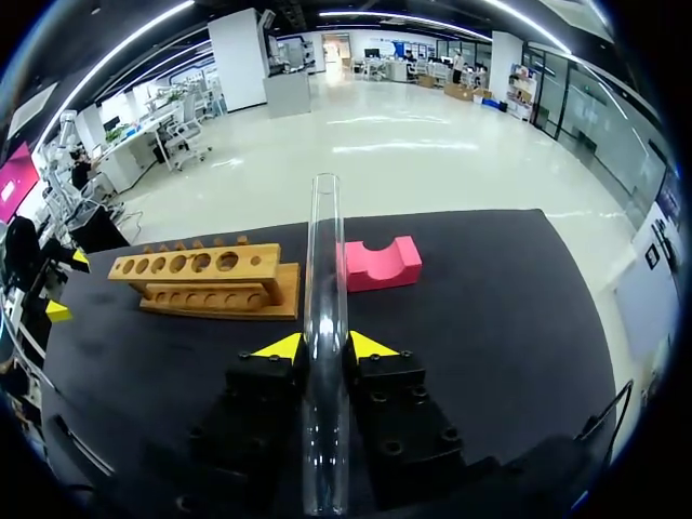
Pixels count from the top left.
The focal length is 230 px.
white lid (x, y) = not in the image
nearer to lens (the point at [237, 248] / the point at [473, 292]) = point at [237, 248]
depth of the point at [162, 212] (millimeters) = 1802
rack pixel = [205, 280]
